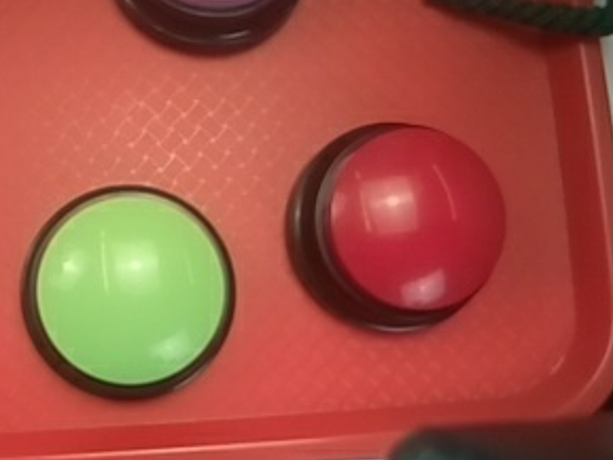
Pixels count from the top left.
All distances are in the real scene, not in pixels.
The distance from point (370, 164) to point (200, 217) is 0.069 m.
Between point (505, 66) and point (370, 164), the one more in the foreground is point (370, 164).
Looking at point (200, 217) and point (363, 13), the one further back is point (363, 13).
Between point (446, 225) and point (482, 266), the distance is 0.023 m.
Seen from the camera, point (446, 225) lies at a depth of 0.290 m.
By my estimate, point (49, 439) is 0.265 m from the camera.
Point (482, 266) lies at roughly 0.298 m from the camera.
